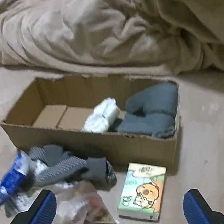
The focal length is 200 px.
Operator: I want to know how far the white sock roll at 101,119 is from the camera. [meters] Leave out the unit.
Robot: 0.292
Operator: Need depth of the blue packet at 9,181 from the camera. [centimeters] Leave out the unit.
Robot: 22.0
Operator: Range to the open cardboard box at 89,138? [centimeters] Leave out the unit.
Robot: 24.1
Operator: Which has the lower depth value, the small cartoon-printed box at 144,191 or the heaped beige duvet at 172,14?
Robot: small cartoon-printed box
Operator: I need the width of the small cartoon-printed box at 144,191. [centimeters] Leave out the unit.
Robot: 4.5
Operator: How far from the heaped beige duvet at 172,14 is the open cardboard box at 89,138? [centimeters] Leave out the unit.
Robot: 30.8
